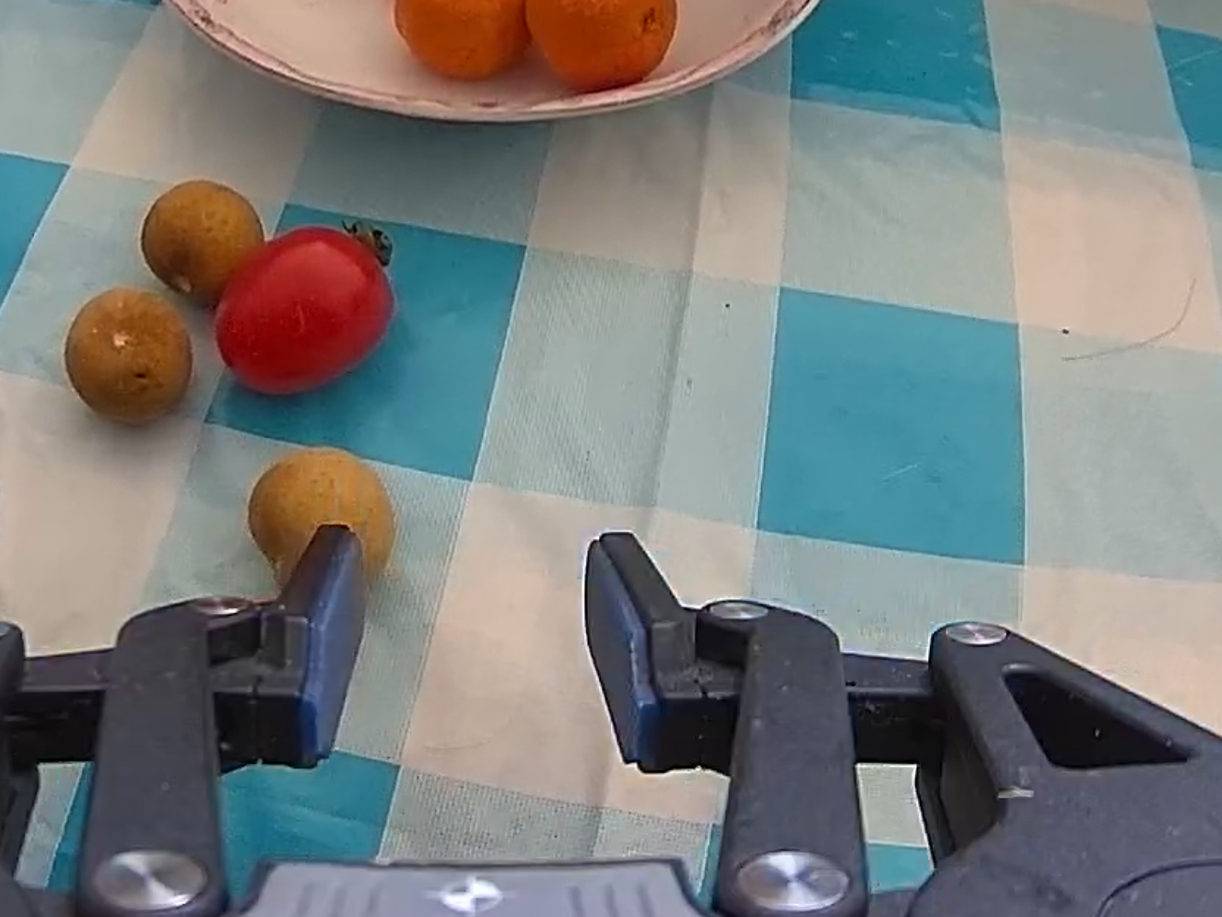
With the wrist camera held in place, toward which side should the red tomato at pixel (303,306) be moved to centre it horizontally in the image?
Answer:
Right.
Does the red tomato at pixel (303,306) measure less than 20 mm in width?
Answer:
Nope.
